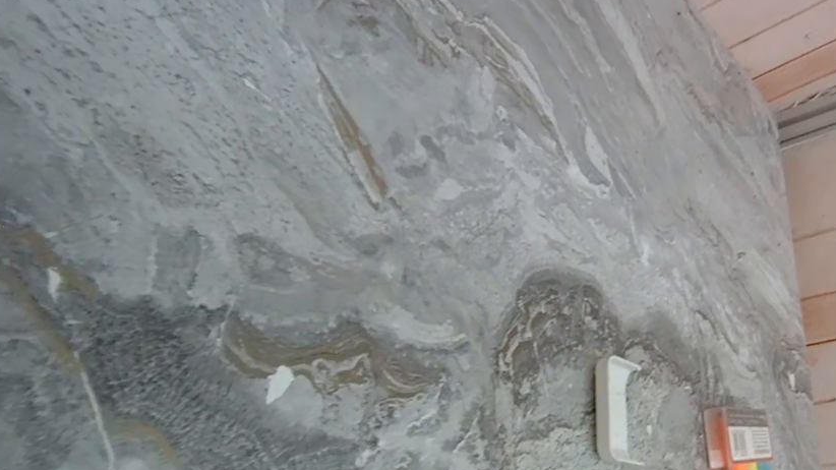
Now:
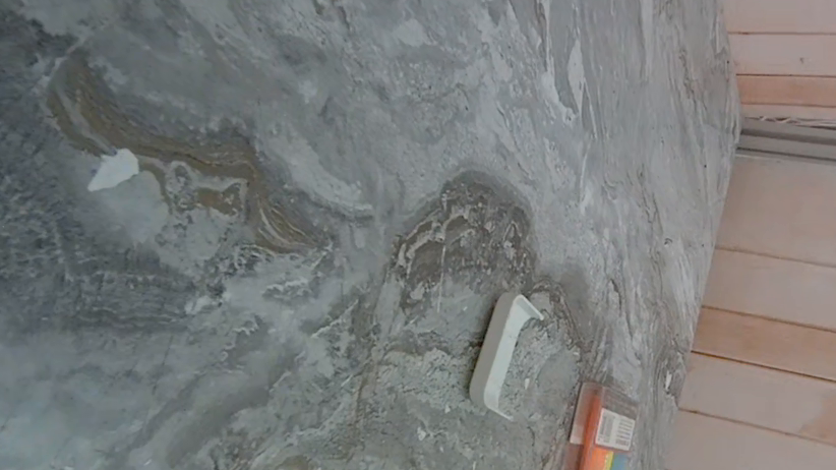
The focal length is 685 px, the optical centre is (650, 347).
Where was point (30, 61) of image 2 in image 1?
[206, 333]
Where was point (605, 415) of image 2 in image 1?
[734, 432]
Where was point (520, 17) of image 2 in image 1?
[531, 134]
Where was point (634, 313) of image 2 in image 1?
[731, 332]
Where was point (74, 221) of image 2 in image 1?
[265, 428]
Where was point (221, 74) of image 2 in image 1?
[325, 285]
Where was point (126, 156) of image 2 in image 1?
[283, 370]
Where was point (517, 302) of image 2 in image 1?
[613, 363]
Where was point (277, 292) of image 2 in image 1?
[416, 428]
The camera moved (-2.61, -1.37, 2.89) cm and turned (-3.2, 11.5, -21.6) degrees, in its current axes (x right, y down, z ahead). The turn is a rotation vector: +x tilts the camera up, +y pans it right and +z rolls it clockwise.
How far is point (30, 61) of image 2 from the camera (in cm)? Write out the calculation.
In image 1: (206, 333)
Lens distortion: small, but non-square pixels can throw off triangulation
Depth ~ 14.2 cm
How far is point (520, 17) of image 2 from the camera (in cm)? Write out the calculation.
In image 1: (531, 134)
Lens distortion: small, but non-square pixels can throw off triangulation
Depth ~ 31.4 cm
